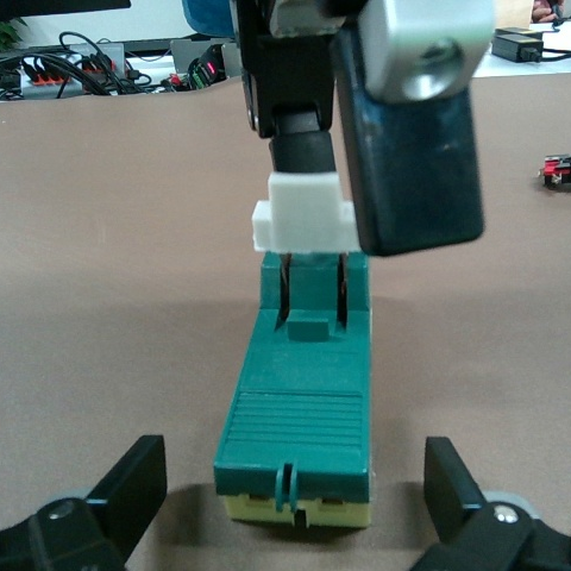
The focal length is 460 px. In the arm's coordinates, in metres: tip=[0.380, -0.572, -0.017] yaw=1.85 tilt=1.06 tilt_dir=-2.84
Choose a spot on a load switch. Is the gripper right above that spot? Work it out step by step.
Load switch: pixel (296, 405)
Where the gripper would land: (294, 464)
Error right in the picture ≈ 0.005 m
Error up in the picture ≈ -0.005 m, after correcting for the viewing angle (in raw pixels, the point is above the landing spot)
Picture right, in the arm's axes = (cos(yaw), sin(yaw)) = (cos(1.85), sin(1.85)) = (-0.276, 0.961)
Picture up, in the arm's axes = (-sin(yaw), cos(yaw)) = (-0.961, -0.276)
Move = error right × picture right + error up × picture up = 0.005 × (-0.276, 0.961) + (-0.005) × (-0.961, -0.276) = (0.003, 0.006) m
Target = tip + move = (0.380, -0.572) + (0.003, 0.006) = (0.383, -0.566) m
Distance to move = √(0.003² + 0.006²) = 0.007 m
Lined up (within 0.02 m)? 0.007 < 0.02, so yes
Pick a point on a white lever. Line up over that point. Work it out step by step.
White lever: pixel (302, 217)
Where the gripper would land: (294, 464)
Error right in the picture ≈ 0.008 m
Error up in the picture ≈ 0.052 m
Picture right, in the arm's axes = (cos(yaw), sin(yaw)) = (cos(1.85), sin(1.85)) = (-0.276, 0.961)
Picture up, in the arm's axes = (-sin(yaw), cos(yaw)) = (-0.961, -0.276)
Move = error right × picture right + error up × picture up = 0.008 × (-0.276, 0.961) + 0.052 × (-0.961, -0.276) = (-0.052, -0.007) m
Target = tip + move = (0.380, -0.572) + (-0.052, -0.007) = (0.328, -0.579) m
Distance to move = √((-0.052)² + (-0.007)²) = 0.052 m
Lined up before moving (within 0.02 m)? 0.052 ≥ 0.02, so no
